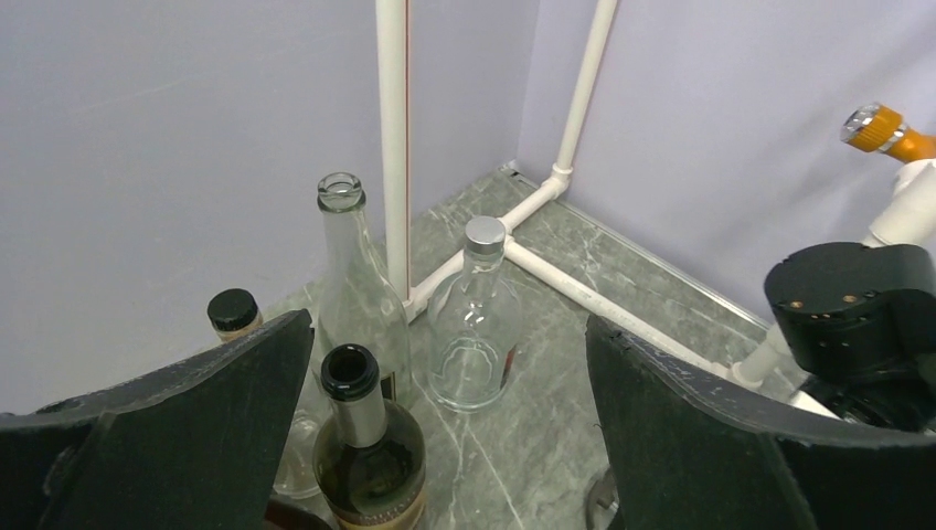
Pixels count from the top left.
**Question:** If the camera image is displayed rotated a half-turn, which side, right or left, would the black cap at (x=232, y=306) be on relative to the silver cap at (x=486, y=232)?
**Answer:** right

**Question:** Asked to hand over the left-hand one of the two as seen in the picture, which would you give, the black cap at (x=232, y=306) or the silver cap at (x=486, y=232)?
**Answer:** the black cap

